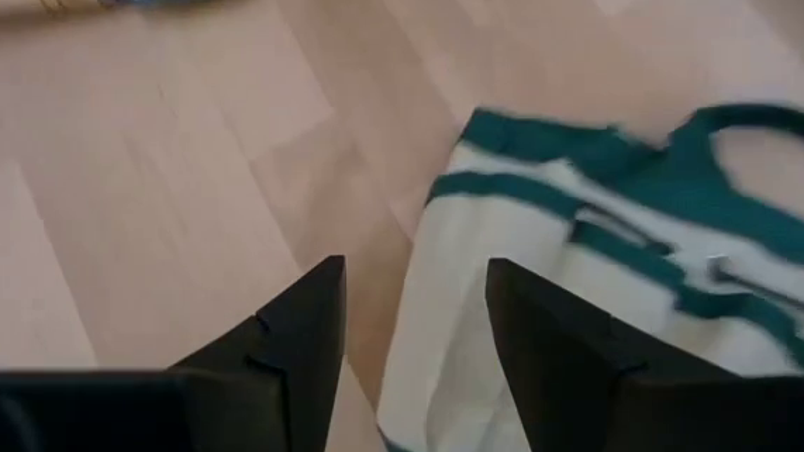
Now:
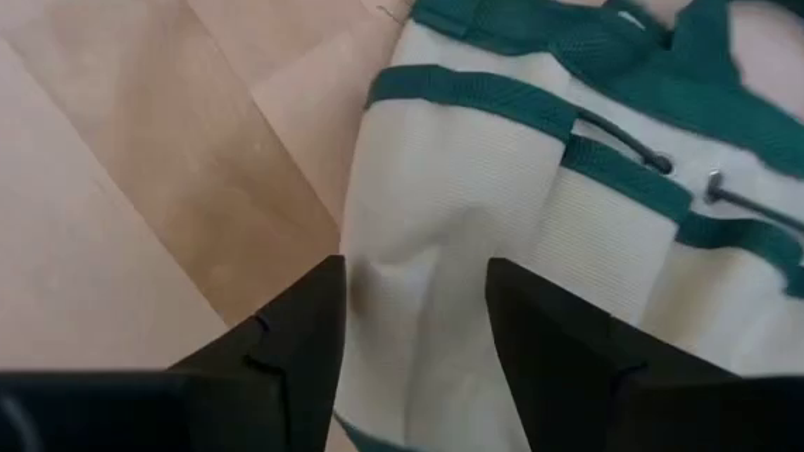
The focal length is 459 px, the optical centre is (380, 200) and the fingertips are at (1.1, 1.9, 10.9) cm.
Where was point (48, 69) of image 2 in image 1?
[268, 187]
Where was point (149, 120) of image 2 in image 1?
[323, 222]
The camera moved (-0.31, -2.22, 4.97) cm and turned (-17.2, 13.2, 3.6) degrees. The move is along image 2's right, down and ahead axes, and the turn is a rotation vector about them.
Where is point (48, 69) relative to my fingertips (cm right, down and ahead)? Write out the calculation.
In image 1: (268, 187)
Lens distortion: small
Corrected for the turn = (268, 187) rotated by (17.2, -13.2, -3.6) degrees = (130, 47)
Shift in x = 130 - 48 = 82 px
Pixels from centre = 130 - 380 = -250 px
Depth = (focal length * move right - pixels from centre * move ahead) / shift = (459 * (-0.31) - (-250) * 4.97) / 82 = (-142.29 - (-1242.5)) / 82 = 1100.21 / 82 = 13.4 cm
Right of the camera = (x - centre x) * depth / focal length = (48 - 380) * 13.4 / 459 = -9.7 cm
Down from the camera = (y - centre y) * depth / focal length = (69 - 200) * 13.4 / 459 = -3.8 cm
Offset = (right, down, depth) - fingertips = (-9.7, -3.8, 13.4) - (1.1, 1.9, 10.9) = (-10.8, -5.7, 2.5) cm
Is that point where the fingertips would close? no
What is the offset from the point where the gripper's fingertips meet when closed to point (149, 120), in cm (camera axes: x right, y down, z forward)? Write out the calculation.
In image 1: (323, 222)
Lens distortion: small
Corrected for the turn = (323, 222) rotated by (17.2, -13.2, -3.6) degrees = (203, 86)
Shift in x = 203 - 149 = 54 px
Pixels from centre = 203 - 380 = -177 px
Depth = (focal length * move right - pixels from centre * move ahead) / shift = (459 * (-0.31) - (-177) * 4.97) / 54 = (-142.29 - (-879.69)) / 54 = 737.4 / 54 = 13.7 cm
Right of the camera = (x - centre x) * depth / focal length = (149 - 380) * 13.7 / 459 = -6.9 cm
Down from the camera = (y - centre y) * depth / focal length = (120 - 200) * 13.7 / 459 = -2.4 cm
Offset = (right, down, depth) - fingertips = (-6.9, -2.4, 13.7) - (1.1, 1.9, 10.9) = (-8.0, -4.3, 2.8) cm
Is that point where the fingertips would close? no
